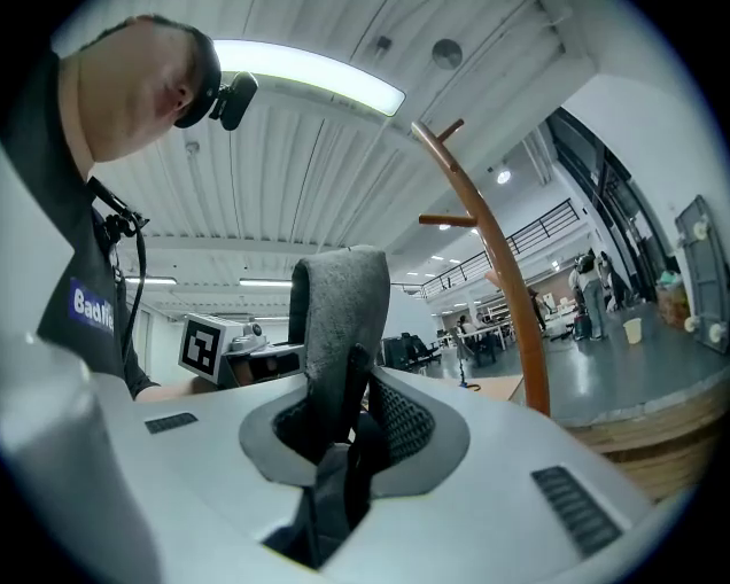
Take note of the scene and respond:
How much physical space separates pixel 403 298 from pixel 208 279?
16.352 feet

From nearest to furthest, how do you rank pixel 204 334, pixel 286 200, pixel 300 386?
pixel 300 386
pixel 204 334
pixel 286 200

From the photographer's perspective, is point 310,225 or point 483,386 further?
point 310,225

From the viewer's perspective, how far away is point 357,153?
1.35 m

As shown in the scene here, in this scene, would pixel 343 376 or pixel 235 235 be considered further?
pixel 235 235

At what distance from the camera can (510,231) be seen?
4.25 m

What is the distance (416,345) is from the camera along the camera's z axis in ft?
14.57

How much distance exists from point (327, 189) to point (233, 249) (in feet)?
5.23

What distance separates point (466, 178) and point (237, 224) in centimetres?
253.2

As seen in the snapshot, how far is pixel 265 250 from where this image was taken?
230.3cm

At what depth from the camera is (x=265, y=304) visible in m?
4.34

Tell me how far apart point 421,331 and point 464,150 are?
431.4 cm

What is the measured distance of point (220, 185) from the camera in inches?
50.01

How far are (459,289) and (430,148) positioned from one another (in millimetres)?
5088

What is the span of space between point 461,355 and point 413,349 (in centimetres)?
331.5

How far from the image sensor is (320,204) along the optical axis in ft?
6.28

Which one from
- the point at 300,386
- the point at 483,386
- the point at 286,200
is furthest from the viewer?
the point at 286,200

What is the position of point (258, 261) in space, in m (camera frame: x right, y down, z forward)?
(-1.908, -0.551, 2.804)

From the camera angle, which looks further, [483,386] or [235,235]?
[235,235]

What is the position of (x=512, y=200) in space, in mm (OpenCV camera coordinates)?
(4439, -2728, 3905)

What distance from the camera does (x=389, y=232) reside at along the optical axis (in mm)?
2581

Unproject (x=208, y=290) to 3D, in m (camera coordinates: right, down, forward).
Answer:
(-3.630, -0.007, 3.209)

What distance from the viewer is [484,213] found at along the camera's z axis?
0.21 meters
